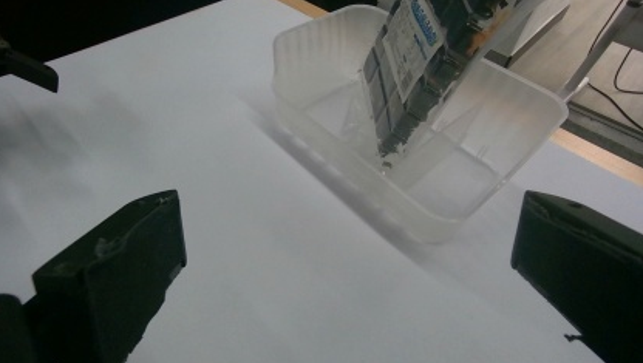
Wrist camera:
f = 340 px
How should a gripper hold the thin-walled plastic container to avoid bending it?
Gently, without squeezing hard
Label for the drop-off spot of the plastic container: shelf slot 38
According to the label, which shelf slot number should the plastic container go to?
38
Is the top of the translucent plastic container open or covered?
Open
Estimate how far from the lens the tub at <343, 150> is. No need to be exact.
29 cm.
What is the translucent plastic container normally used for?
Holding or storing items
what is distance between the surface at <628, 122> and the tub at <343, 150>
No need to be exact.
167 cm.
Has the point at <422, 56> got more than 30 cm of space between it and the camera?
No.
